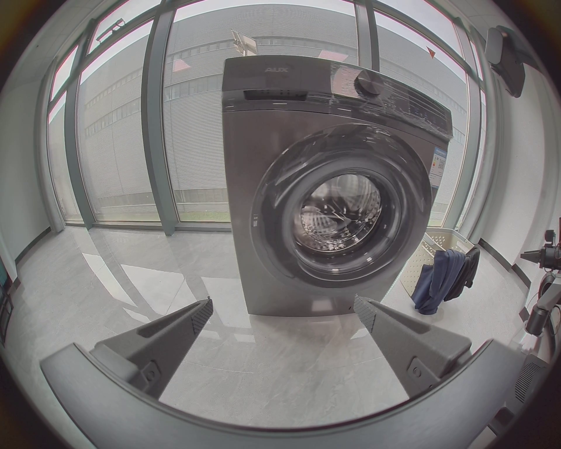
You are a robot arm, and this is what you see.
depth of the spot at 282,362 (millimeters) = 428
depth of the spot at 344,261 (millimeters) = 456
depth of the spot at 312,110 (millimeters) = 245
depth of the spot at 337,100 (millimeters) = 230
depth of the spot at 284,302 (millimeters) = 529
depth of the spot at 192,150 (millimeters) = 940
